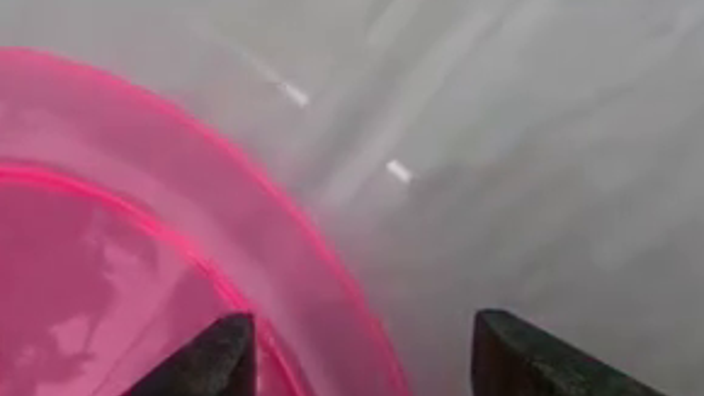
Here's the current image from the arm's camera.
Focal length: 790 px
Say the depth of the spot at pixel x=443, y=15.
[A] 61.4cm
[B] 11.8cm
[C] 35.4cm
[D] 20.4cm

B

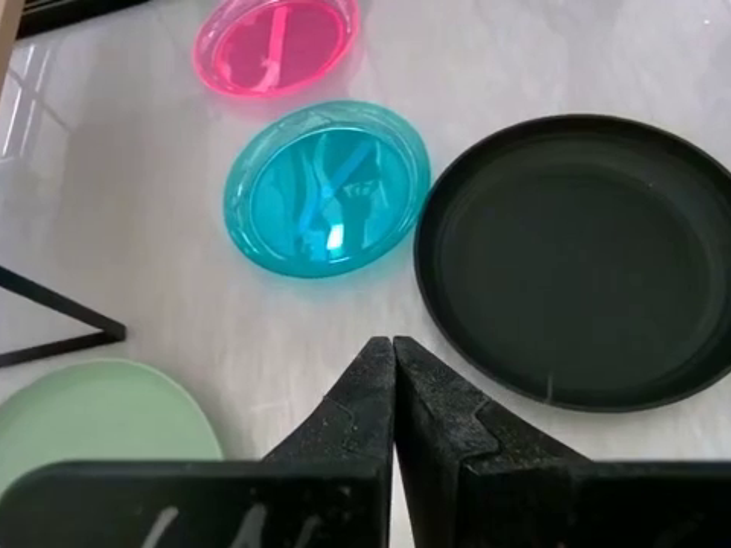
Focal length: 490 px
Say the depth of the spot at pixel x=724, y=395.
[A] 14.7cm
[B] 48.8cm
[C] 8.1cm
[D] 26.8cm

D

